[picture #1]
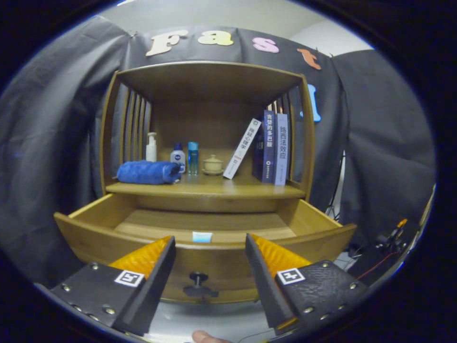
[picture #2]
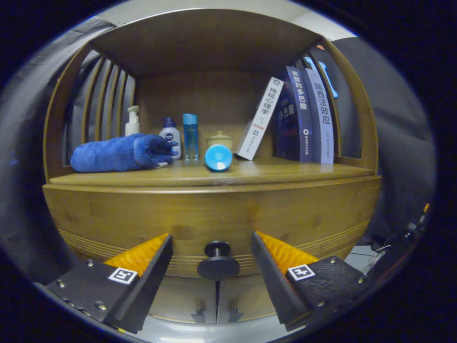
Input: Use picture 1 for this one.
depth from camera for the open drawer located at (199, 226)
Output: around 38.9 centimetres
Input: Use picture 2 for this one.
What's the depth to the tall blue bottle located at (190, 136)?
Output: around 39.5 centimetres
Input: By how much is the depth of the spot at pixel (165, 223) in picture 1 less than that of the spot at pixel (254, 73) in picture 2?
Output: 8.3 centimetres
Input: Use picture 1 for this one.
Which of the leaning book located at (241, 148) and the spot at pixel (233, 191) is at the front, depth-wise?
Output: the spot at pixel (233, 191)
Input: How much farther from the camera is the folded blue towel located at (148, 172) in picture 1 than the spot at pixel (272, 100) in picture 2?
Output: 5.4 centimetres
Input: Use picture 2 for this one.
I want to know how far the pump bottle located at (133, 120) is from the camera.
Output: around 35.2 centimetres
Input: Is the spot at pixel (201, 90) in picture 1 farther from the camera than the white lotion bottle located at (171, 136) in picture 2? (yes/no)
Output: yes
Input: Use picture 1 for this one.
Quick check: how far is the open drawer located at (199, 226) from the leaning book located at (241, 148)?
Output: around 31.4 centimetres
